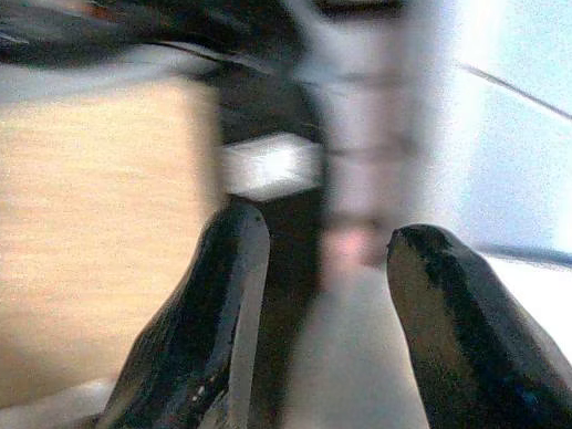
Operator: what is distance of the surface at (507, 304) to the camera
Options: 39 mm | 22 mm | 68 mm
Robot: 68 mm
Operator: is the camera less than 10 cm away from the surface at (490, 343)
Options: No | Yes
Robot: Yes
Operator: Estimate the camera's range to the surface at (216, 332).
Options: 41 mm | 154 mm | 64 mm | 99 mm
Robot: 64 mm
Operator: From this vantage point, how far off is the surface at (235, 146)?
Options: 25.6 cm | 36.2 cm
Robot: 36.2 cm
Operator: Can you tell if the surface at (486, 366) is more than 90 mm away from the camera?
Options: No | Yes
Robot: No
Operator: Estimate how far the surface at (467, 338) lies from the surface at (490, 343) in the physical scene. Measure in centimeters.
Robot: 0.3 cm
